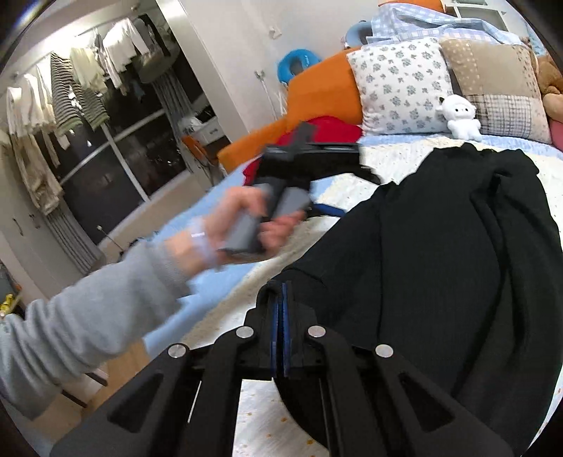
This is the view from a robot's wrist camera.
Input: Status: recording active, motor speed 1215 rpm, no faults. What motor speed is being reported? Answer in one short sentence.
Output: The reported motor speed is 1215 rpm.
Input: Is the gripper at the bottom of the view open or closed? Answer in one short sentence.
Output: The gripper looks closed, with its fingers meeting at the tips.
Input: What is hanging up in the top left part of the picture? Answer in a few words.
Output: Clothes.
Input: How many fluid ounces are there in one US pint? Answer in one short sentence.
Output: One US pint is 16 US fluid ounces.
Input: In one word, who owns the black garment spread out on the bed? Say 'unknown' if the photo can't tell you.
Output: Unknown
Input: Find the distance between the red cloth at (327, 129) and the camera.
Output: 0.81 meters.
Input: I'd like the distance from the camera to the spot at pixel (148, 122).
Output: 1.97 meters.
